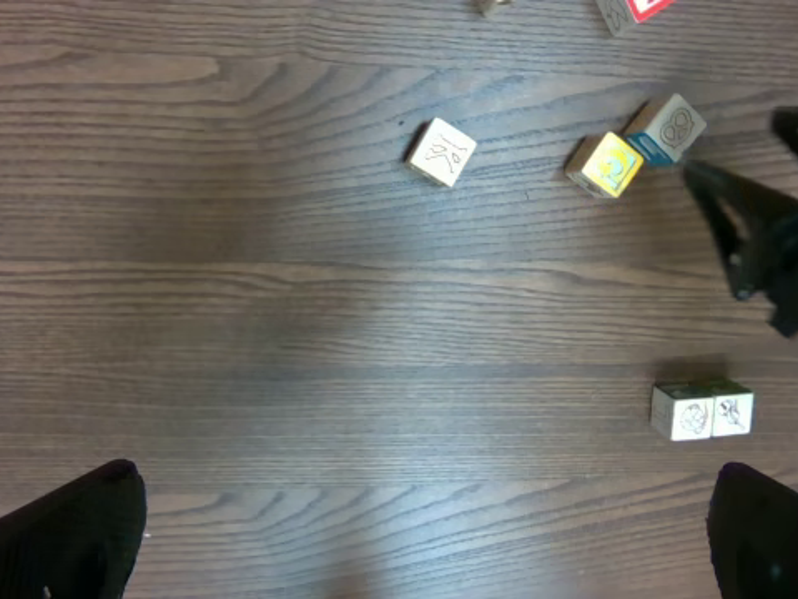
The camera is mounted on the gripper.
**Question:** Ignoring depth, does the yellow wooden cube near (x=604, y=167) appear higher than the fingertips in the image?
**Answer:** Yes.

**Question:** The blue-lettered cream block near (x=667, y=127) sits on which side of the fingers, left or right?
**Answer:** right

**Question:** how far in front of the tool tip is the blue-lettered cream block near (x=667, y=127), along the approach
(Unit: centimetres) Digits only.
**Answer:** 26.9

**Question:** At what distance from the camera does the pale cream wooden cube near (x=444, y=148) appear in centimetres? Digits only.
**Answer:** 31.5

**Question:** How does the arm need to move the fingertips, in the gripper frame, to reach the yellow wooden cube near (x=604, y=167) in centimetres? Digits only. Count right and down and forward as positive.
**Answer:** (11.2, -0.1, 25.9)

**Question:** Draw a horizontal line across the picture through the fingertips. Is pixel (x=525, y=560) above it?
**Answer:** No.

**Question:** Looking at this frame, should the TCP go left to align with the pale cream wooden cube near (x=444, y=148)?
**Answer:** No.

